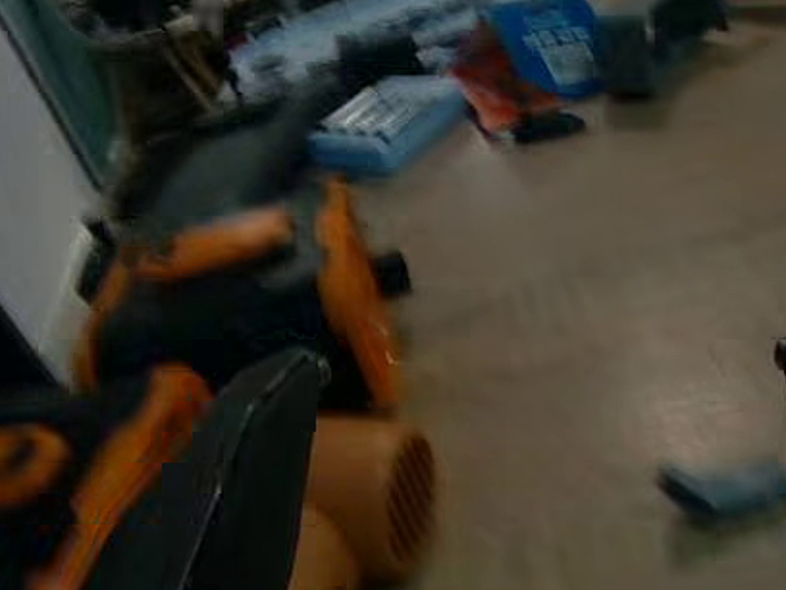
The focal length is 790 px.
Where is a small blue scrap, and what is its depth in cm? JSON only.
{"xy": [725, 488], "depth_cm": 21.6}
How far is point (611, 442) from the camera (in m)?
0.244
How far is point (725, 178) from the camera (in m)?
0.351
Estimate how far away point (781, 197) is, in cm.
32.6
